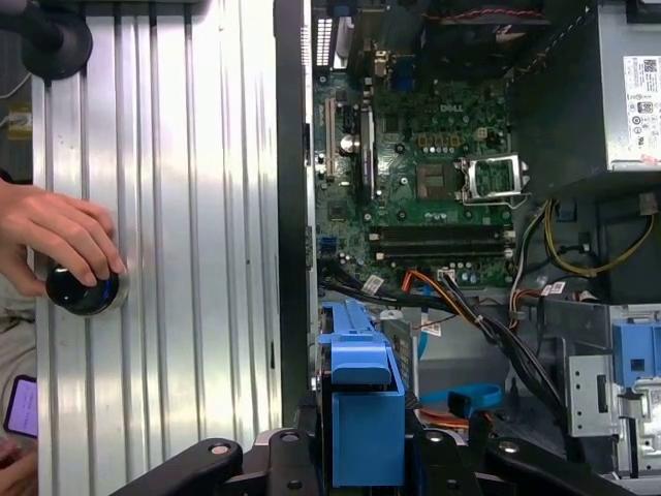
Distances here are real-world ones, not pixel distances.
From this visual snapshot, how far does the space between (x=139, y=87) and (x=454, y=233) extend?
0.39 metres

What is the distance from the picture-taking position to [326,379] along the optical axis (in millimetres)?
125

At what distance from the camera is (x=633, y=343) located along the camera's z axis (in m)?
0.30

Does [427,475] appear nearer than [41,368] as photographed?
Yes

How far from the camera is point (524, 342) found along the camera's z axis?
15.08 inches

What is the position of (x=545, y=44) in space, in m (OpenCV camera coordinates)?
(0.208, -0.199, 0.388)

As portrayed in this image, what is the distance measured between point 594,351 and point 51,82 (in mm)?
614

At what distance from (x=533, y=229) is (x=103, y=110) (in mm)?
503

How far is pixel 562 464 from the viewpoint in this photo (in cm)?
10.0

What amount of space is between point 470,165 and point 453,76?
0.311 feet

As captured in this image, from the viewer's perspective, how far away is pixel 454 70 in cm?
40.2

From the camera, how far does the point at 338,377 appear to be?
0.383 ft

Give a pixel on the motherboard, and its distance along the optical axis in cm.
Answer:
[434,135], 45.8 cm

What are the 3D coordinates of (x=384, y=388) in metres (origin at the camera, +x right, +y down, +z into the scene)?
(0.017, 0.040, 0.122)

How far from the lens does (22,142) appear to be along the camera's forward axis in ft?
4.23

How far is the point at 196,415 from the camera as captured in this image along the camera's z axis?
17.77 inches

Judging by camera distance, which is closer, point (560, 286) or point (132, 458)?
point (560, 286)

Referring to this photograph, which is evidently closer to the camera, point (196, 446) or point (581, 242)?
point (196, 446)
